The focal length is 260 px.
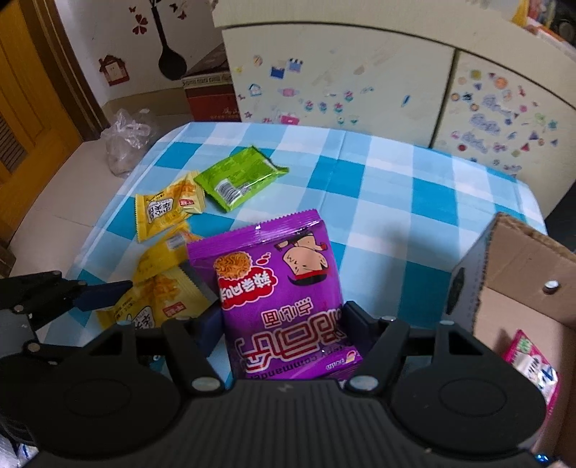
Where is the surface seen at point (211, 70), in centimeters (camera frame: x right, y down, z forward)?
(-15.3, -35.8, 46.1)

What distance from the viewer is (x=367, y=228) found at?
9.52 inches

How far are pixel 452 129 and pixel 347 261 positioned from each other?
0.22 m

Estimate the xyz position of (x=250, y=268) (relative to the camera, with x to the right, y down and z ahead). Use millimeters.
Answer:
(-17, 14, 135)

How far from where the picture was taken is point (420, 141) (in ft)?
0.97

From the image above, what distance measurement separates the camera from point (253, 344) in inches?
4.59

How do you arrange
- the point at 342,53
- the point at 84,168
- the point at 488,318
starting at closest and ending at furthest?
the point at 488,318 < the point at 342,53 < the point at 84,168

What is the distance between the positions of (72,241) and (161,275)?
2.429ft

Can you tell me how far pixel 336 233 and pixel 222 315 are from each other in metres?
0.15

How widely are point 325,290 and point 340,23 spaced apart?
26.5 centimetres

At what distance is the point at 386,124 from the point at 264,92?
0.16 meters

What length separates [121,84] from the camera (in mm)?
855

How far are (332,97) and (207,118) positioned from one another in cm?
38.7

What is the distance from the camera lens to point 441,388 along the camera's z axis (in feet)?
0.16

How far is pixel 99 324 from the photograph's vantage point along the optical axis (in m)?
0.21

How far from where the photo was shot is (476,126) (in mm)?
243

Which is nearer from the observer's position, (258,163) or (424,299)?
(424,299)

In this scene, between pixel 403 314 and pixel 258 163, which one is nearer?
pixel 403 314

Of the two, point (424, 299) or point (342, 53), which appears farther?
point (342, 53)

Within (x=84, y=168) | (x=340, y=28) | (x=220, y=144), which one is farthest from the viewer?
(x=84, y=168)

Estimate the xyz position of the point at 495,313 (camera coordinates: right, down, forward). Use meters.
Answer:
(0.184, 0.062, 0.174)

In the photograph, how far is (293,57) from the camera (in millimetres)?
255

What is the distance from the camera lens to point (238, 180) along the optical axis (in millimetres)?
271
